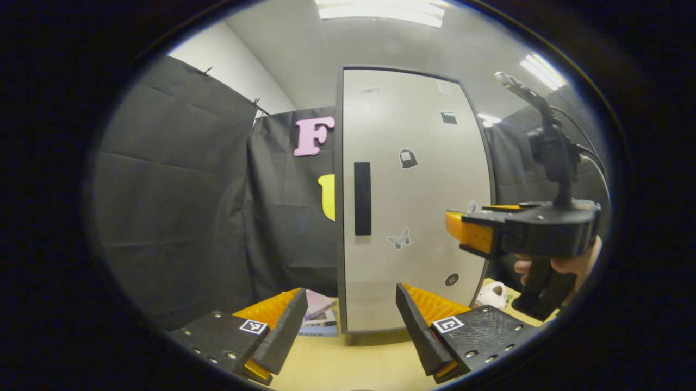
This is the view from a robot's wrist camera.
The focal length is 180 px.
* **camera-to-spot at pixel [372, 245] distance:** 32 cm.
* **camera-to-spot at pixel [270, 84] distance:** 159 cm.
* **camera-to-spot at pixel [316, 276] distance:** 84 cm.
